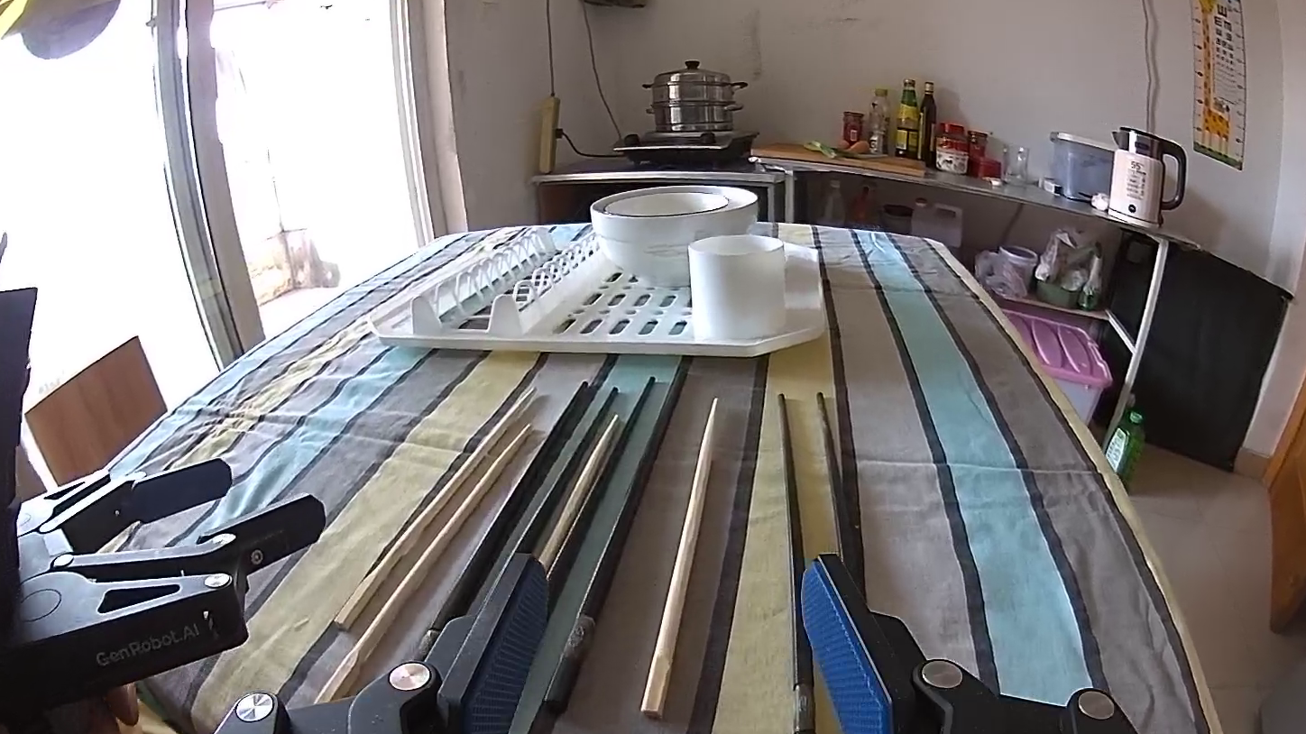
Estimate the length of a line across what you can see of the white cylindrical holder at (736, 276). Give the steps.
Real size ≈ 6.2 cm
Opposite edges: (691, 290), (784, 285)
Size in the image = √((784 − 691)² + (290 − 285)²) = 93 px
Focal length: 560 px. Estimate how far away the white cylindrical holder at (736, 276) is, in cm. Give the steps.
Depth = focal length × real size ÷ size in the image = 560 × 6.2 ÷ 93 = 37.3 cm
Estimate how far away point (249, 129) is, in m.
1.833
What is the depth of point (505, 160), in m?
1.334
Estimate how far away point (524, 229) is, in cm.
73.6
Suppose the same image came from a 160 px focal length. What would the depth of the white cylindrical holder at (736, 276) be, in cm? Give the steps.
Depth = focal length × real size ÷ size in the image = 160 × 6.2 ÷ 93 = 10.7 cm
